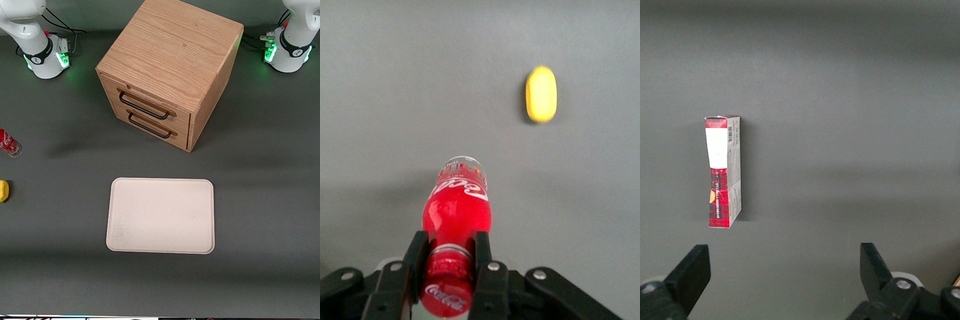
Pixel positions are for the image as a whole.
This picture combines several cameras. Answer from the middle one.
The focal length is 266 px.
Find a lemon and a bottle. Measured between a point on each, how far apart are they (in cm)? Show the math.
Lemon: at (542, 94), depth ≈ 41.9 cm
Bottle: at (455, 217), depth ≈ 15.5 cm
Offset in the image plane ≈ 18.5 cm
Depth offset = 41.9 - 15.5 = 26.4 cm
Total distance = sqrt(offset in the image plane^2 + depth offset^2) = sqrt(18.5^2 + 26.4^2) = 32.2 cm
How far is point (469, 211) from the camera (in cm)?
16.1
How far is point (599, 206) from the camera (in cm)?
50.7
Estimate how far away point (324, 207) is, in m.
0.500
